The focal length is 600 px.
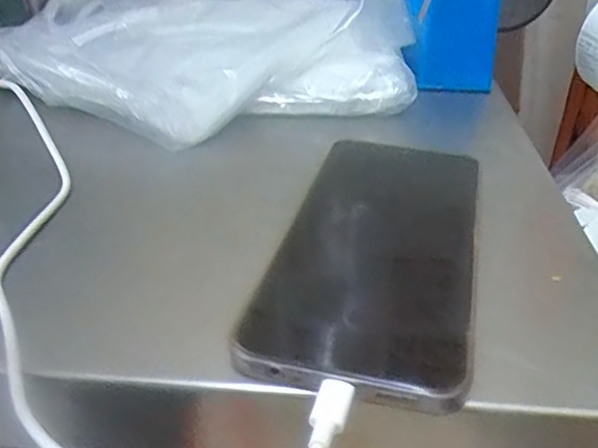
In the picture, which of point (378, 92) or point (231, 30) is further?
point (231, 30)

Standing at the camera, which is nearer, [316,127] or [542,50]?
[316,127]

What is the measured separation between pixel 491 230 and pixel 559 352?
0.075 metres

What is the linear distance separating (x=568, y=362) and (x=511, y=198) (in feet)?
0.355

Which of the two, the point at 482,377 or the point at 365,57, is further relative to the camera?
the point at 365,57

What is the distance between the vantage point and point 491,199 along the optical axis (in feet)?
0.973

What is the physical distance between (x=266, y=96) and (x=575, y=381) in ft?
0.856

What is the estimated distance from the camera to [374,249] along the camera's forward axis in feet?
0.923

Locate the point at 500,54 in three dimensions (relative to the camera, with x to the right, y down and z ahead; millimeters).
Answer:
(301, -253, 896)

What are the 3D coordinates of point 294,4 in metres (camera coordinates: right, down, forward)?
(-0.003, -0.172, 0.476)

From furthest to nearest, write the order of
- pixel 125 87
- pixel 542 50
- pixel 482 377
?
1. pixel 542 50
2. pixel 125 87
3. pixel 482 377

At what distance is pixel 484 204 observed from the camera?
293 mm

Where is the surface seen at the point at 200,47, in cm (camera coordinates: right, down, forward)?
(-6.6, -12.0, 41.6)

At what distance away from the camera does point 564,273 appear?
0.251 m

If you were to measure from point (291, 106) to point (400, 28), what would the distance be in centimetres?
9.7

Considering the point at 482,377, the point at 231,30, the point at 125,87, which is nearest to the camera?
the point at 482,377

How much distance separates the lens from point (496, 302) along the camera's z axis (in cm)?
23.5

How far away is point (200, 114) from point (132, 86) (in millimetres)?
47

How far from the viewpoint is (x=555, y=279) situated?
9.81 inches

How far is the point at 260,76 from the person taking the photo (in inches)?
15.60

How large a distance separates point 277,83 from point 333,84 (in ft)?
0.120

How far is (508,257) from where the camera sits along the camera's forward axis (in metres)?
0.260

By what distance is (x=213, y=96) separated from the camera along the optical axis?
366 millimetres
